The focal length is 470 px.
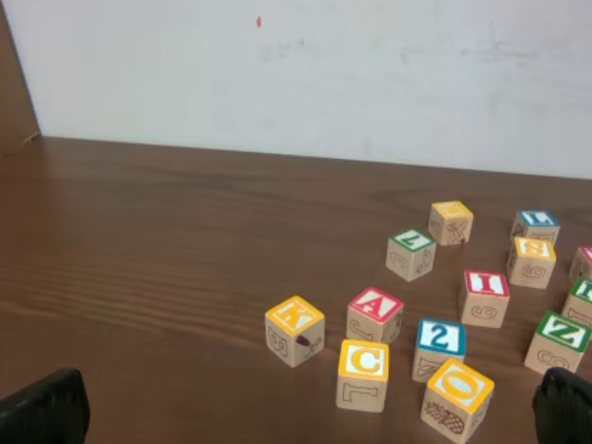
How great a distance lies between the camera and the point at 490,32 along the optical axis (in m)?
0.514

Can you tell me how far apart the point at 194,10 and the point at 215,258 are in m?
0.333

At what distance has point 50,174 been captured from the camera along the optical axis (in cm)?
59.2

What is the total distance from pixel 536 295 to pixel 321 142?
1.117 feet

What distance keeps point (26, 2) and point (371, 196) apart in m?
0.522

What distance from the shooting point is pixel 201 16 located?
22.81 inches

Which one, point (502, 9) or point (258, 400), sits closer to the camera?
point (258, 400)

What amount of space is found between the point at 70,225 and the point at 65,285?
108 millimetres

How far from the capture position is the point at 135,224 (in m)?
0.483

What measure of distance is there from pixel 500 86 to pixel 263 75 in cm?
28.9

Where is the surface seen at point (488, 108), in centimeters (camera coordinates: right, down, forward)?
(23.1, -13.7, 55.4)

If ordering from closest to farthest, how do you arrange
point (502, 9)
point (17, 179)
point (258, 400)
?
point (258, 400) → point (502, 9) → point (17, 179)

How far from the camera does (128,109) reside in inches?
26.22

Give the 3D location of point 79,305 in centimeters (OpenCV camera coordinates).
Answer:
(-17.1, 6.7, 37.1)

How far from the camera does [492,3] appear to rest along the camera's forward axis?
500 mm

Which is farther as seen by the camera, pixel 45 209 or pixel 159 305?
pixel 45 209

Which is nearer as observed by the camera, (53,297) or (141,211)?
(53,297)

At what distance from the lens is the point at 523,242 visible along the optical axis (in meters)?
0.390

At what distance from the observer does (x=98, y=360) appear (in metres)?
0.321

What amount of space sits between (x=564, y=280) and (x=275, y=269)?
24.9 centimetres

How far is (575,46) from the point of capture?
1.648 feet

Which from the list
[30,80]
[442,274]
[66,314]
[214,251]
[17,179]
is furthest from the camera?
[30,80]

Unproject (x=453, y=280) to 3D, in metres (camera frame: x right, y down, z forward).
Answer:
(0.135, 0.050, 0.395)
